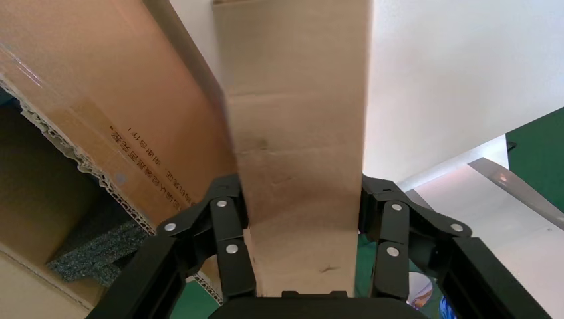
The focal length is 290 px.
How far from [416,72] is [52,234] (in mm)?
523

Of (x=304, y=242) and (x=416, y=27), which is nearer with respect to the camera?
(x=304, y=242)

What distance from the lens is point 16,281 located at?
1.137 ft

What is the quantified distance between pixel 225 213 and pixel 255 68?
2.24 inches

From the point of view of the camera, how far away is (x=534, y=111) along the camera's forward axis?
0.417 m

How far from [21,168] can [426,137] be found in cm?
56.8

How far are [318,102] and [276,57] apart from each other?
0.074 feet

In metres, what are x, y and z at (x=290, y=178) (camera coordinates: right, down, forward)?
(0.003, 0.007, 0.124)

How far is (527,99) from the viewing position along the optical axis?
40.3 cm

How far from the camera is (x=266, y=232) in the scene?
138 millimetres

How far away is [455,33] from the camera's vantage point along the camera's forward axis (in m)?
0.337

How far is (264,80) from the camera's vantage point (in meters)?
0.104

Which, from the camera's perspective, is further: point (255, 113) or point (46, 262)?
point (46, 262)

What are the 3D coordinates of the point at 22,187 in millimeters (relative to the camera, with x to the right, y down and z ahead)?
(-348, 32, 384)

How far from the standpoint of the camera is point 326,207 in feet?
0.434

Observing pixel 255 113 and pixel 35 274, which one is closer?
pixel 255 113

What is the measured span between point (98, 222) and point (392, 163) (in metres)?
0.428

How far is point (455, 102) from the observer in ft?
1.273

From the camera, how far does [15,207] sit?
36.4 cm

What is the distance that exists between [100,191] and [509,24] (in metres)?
0.644

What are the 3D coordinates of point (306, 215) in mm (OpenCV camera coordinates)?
(11, 24, 134)
